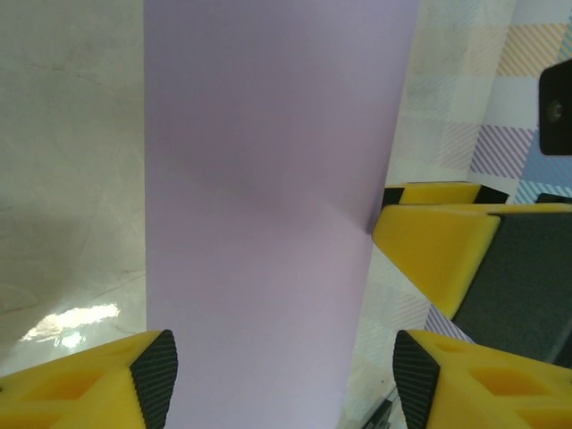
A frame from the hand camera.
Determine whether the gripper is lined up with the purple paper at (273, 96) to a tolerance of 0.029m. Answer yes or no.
No

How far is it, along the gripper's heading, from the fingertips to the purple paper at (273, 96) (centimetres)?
~8cm

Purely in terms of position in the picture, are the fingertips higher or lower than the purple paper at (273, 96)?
Lower

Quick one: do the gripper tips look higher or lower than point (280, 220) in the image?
Lower

